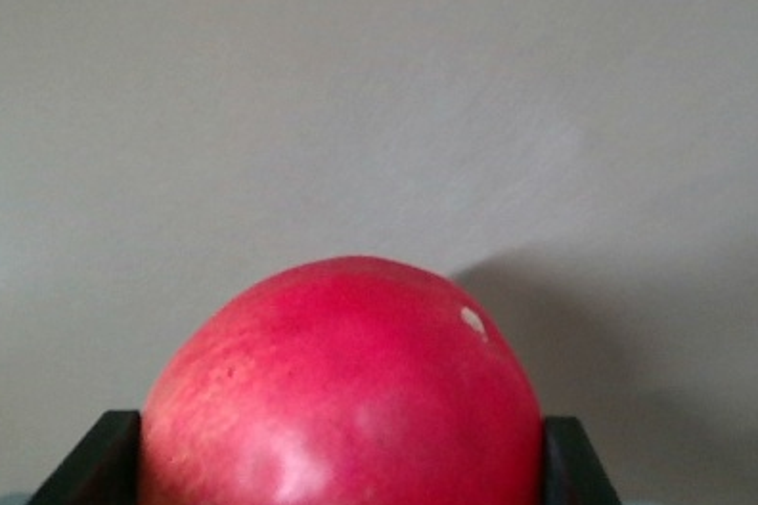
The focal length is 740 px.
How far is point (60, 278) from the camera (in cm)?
28.5
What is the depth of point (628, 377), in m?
0.20
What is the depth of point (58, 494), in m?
0.12
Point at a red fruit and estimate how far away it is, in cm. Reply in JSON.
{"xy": [343, 431], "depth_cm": 12.6}
